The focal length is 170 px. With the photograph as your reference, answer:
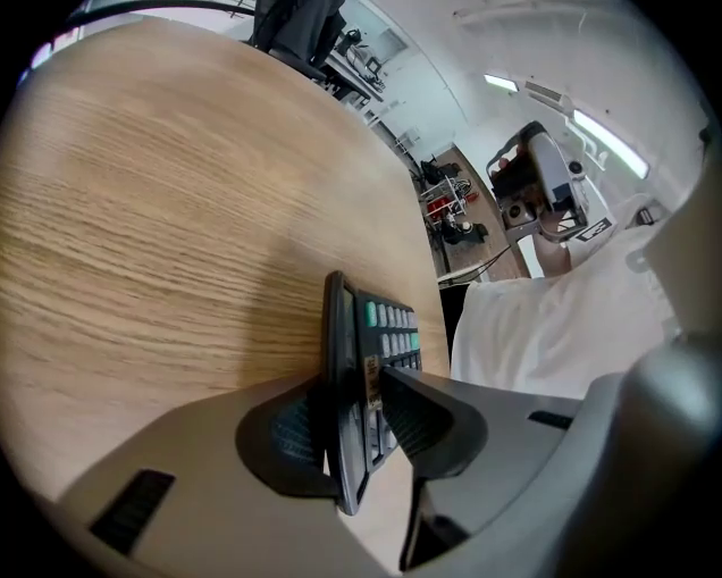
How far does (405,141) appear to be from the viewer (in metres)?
3.85

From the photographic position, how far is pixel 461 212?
2.94 metres

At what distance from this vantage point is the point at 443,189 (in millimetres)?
3244

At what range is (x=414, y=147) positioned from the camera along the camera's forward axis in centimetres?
393.6

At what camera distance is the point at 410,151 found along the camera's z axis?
4.05 meters
